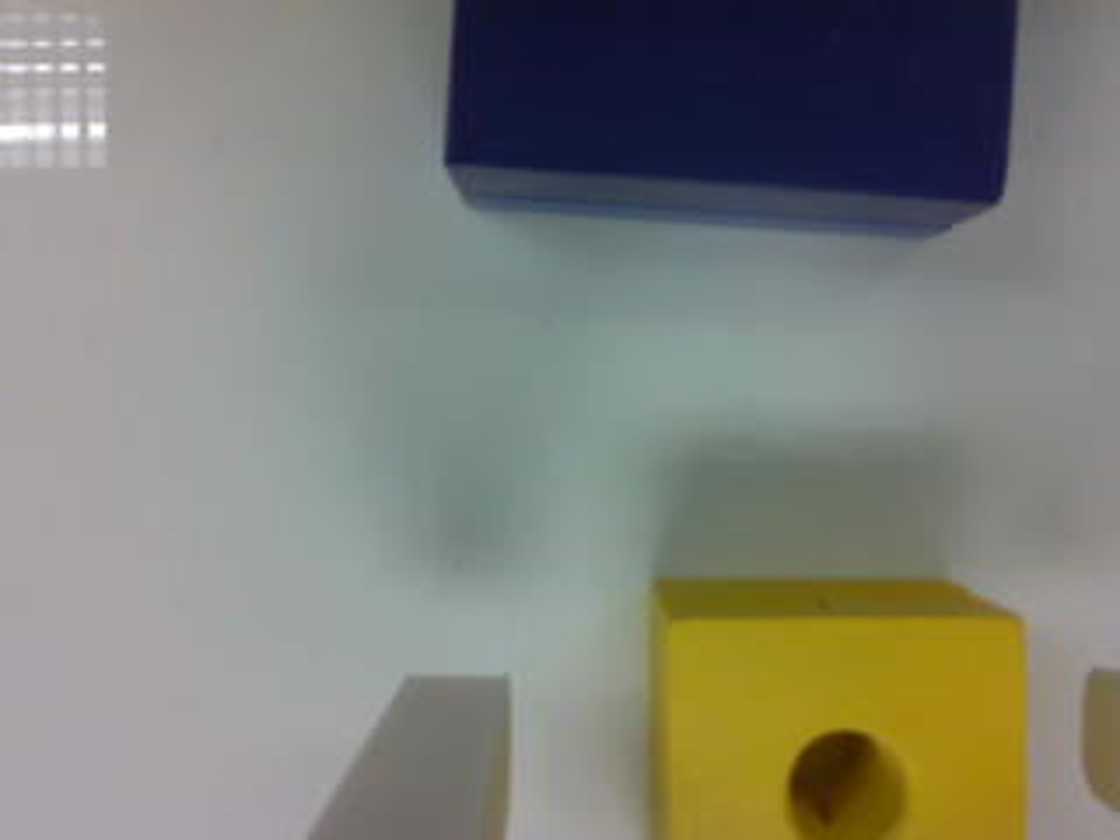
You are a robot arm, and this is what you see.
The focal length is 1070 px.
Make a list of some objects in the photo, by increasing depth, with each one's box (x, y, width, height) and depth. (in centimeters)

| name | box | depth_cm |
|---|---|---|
| yellow block with hole | [651, 581, 375, 259] | 15.2 |
| dark blue block | [444, 0, 574, 234] | 15.3 |

